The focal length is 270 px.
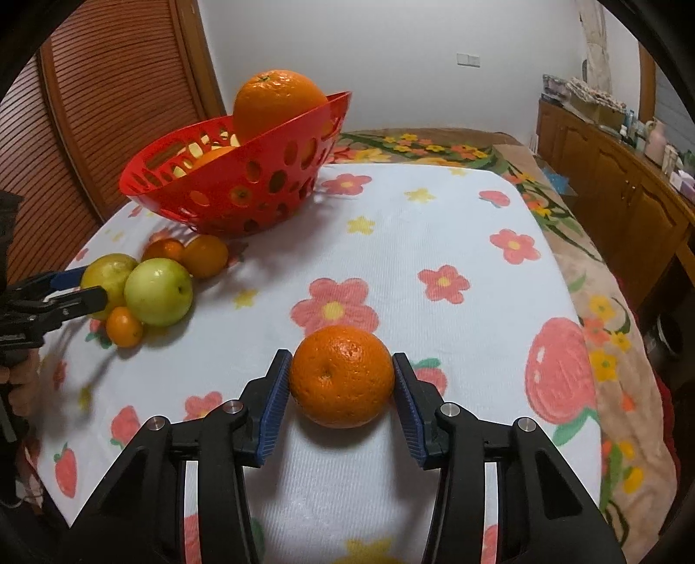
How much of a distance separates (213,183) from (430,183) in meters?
0.217

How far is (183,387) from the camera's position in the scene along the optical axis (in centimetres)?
14.2

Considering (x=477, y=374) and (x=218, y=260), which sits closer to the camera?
(x=477, y=374)

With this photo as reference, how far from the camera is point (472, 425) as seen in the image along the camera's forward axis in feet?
0.214

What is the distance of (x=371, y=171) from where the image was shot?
0.971 feet

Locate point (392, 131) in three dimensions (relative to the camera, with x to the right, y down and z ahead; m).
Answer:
(0.259, -0.790, 1.176)

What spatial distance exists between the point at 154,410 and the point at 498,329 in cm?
22.6

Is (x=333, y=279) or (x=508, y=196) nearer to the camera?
(x=333, y=279)

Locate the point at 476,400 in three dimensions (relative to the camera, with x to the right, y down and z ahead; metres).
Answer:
(0.070, 0.059, 0.117)

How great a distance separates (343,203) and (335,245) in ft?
0.214

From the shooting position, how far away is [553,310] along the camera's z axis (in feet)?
0.463

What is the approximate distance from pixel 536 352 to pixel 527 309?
1.30 inches

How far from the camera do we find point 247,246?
22.9 centimetres

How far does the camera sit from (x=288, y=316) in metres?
0.171

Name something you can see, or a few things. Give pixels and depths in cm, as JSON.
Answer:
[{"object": "basket", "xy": [235, 191], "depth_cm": 16.7}, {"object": "table", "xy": [434, 243], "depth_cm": 19.9}]

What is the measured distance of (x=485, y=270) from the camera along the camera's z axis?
0.174 metres

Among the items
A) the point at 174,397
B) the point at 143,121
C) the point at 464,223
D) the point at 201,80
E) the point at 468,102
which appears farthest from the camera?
the point at 468,102

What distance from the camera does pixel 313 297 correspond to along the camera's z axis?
179 millimetres
